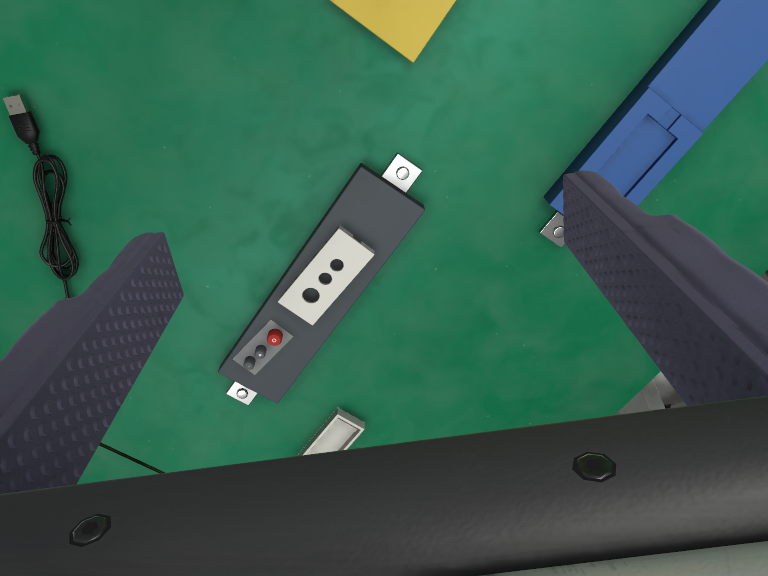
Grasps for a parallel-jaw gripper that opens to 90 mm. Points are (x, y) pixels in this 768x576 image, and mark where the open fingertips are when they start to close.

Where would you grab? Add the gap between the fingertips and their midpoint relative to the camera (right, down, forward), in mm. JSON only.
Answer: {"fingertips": [[279, 255], [364, 306]], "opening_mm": 83, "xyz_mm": [-50, -5, 514]}

